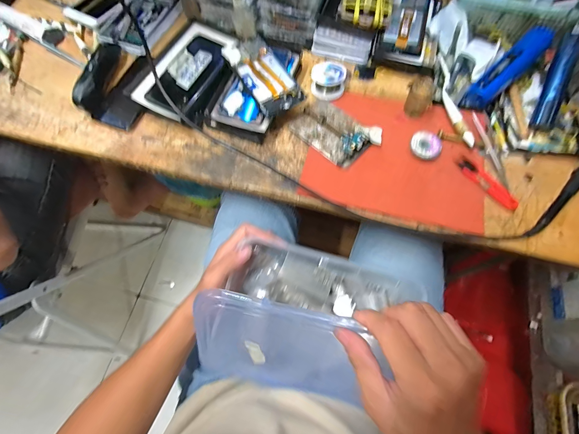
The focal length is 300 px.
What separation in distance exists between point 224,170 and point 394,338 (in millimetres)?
320

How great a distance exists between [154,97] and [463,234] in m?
0.49

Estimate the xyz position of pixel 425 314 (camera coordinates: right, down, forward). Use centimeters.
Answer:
(10.7, 7.7, 23.4)

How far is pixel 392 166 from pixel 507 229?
17.0 cm

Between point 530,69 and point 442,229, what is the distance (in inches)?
12.52

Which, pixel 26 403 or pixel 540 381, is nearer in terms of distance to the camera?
pixel 540 381

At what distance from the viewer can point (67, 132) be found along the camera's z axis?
46.9 centimetres

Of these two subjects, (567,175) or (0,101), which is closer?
(567,175)

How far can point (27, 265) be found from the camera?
582mm

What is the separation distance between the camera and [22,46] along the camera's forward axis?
0.52 meters

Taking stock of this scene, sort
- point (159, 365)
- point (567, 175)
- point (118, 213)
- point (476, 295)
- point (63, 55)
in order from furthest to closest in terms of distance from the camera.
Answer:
point (118, 213) → point (476, 295) → point (63, 55) → point (567, 175) → point (159, 365)

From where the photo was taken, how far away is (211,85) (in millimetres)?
460

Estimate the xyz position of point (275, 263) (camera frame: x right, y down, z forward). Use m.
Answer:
(-0.020, 0.066, 0.422)

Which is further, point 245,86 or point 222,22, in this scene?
point 222,22

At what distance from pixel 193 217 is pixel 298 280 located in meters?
0.69

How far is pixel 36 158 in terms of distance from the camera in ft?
1.84

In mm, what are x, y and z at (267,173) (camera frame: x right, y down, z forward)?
(-33, -64, 439)

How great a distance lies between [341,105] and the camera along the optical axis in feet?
1.56

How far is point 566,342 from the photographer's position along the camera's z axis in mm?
459

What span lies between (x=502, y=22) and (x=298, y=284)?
1.762 feet

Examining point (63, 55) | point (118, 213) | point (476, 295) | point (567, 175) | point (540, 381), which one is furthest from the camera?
point (118, 213)

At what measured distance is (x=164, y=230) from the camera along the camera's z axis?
44.05 inches

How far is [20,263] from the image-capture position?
1.864 ft
